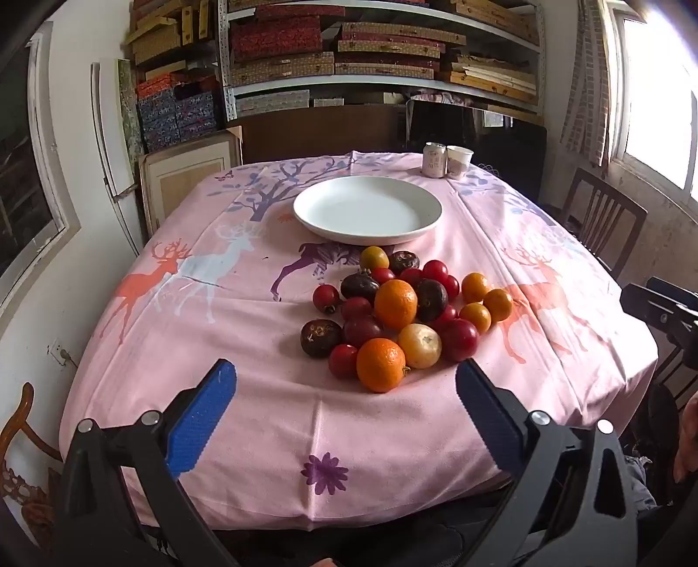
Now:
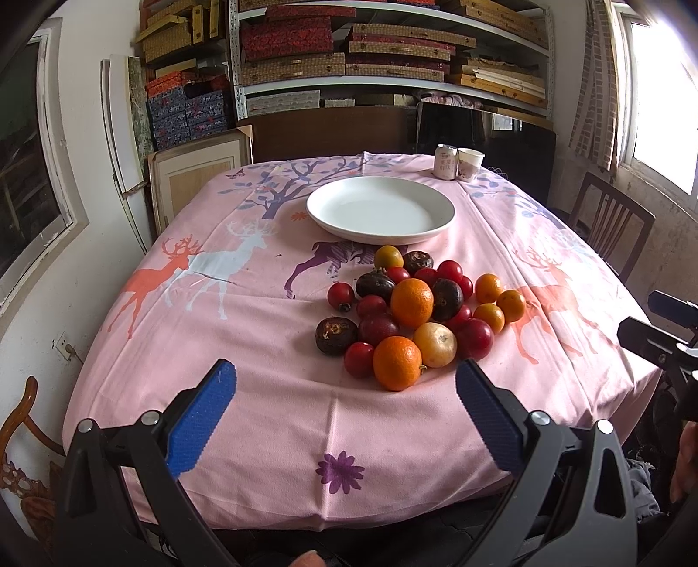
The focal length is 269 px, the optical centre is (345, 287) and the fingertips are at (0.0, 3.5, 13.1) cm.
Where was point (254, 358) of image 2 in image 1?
[240, 361]
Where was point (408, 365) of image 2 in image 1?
[390, 367]
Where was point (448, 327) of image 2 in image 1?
[432, 328]
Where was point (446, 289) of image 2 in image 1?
[430, 289]
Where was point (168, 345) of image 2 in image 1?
[157, 350]
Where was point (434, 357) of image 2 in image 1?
[418, 359]
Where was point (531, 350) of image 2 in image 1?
[518, 350]
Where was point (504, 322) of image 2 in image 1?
[491, 322]
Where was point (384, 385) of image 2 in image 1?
[368, 387]
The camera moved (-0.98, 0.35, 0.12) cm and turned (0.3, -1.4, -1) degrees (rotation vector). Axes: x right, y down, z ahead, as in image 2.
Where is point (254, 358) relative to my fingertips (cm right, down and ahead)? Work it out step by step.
Match in image 1: (240, 361)
Lens distortion: small
With the camera's turn undone = (240, 361) rotated by (-0.3, 1.4, 1) degrees = (246, 360)
Parallax in x = 246 − 254 = -8 px, too small to triangulate
Depth ≈ 24.7 cm
Right of the camera ≈ -8.9 cm
Down from the camera ≈ 7.0 cm
Offset = (right, down, depth) − fingertips = (-8.9, 7.0, 24.7) − (0.0, 3.5, 13.1) = (-8.9, 3.5, 11.6) cm
Between the fingers? no
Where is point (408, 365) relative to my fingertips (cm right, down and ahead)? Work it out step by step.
Match in image 1: (390, 367)
Lens distortion: small
With the camera's turn undone = (390, 367) rotated by (-0.3, 1.4, 1) degrees = (395, 370)
Parallax in x = 395 − 408 = -13 px
Pixels from centre = 395 − 345 = 50 px
Depth = (focal length × move right − pixels from centre × move ahead) / parallax = (269 × (-0.98) − 50 × 0.12) / (-13) = (-263.62 − 6) / (-13) = -269.62 / (-13) = 20.7 cm
Right of the camera ≈ 5.1 cm
Down from the camera ≈ 6.4 cm
Offset = (right, down, depth) − fingertips = (5.1, 6.4, 20.7) − (0.0, 3.5, 13.1) = (5.1, 2.9, 7.6) cm
Between the fingers? no
